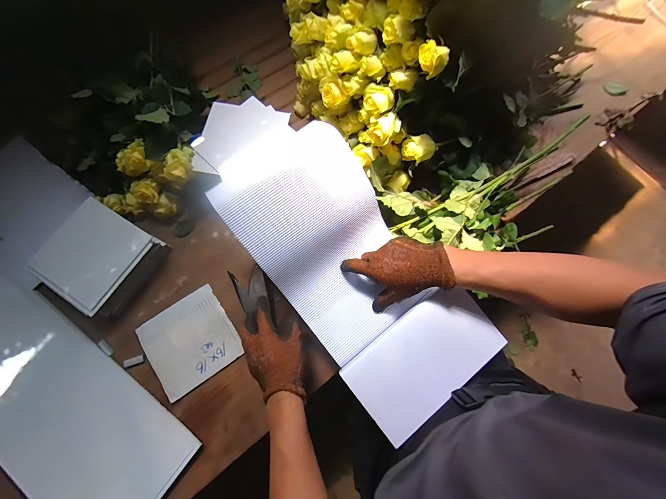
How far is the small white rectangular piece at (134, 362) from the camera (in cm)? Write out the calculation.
Endpoints: (122, 365), (144, 358)
Physical size ≈ 4.3 cm
Size in the image = √((144 − 122)² + (365 − 358)²) = 23 px
Focal length ≈ 290 px
Distance = focal length × physical size ÷ size in the image = 290 × 4.3 ÷ 23 = 54.2 cm
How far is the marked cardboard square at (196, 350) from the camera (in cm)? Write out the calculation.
Endpoints: (152, 368), (230, 321)
Physical size ≈ 17.2 cm
Size in the image = √((230 − 152)² + (368 − 321)²) = 91 px
Distance = focal length × physical size ÷ size in the image = 290 × 17.2 ÷ 91 = 54.8 cm
